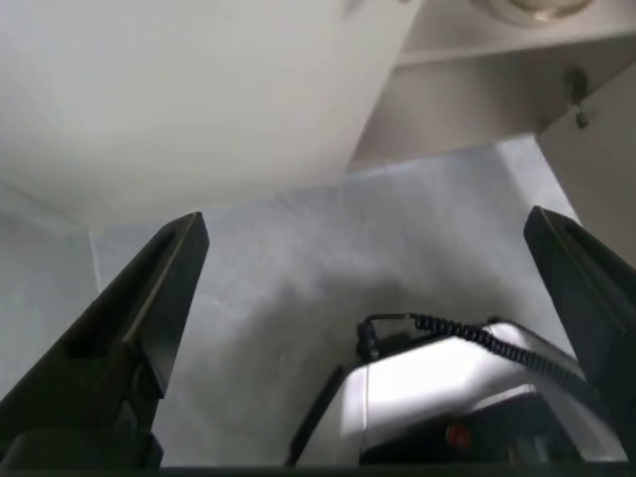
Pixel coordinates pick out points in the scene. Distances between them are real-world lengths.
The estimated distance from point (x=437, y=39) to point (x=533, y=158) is 60 cm.
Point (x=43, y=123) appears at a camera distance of 40 cm.
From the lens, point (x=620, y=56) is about 61 cm away.
